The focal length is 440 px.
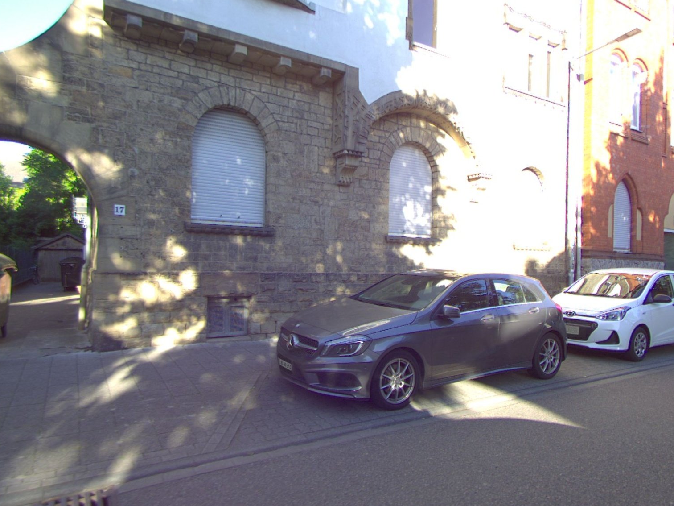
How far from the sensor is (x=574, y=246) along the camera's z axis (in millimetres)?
12947

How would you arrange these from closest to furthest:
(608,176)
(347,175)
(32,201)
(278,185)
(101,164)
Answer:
(101,164) < (278,185) < (347,175) < (608,176) < (32,201)

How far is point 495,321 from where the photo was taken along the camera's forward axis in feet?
18.1

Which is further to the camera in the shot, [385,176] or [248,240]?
[385,176]

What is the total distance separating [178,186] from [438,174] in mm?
5913

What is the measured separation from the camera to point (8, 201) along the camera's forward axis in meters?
35.4

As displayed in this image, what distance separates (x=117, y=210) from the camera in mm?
6675

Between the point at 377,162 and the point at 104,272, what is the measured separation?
5584 millimetres

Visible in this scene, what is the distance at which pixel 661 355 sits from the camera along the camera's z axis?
25.1ft

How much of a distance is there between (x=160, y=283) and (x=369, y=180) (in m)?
4.59

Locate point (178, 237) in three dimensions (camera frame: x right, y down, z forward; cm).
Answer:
(-262, -25, 715)

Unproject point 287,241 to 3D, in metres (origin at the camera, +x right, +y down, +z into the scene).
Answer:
(-0.93, -0.21, 8.22)

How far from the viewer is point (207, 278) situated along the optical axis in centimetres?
732

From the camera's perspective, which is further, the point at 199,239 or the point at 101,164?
the point at 199,239

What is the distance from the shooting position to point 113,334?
6.61m

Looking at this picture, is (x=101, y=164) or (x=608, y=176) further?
(x=608, y=176)

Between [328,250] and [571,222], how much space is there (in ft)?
27.4

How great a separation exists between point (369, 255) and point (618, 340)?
15.0 feet

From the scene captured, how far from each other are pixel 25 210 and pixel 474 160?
105 ft

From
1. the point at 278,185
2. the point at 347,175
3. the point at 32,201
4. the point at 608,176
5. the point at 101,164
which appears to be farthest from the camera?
the point at 32,201

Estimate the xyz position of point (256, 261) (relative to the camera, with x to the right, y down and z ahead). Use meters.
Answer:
(-1.46, 0.15, 7.88)

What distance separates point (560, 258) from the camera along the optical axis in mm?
12818

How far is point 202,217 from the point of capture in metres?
7.57
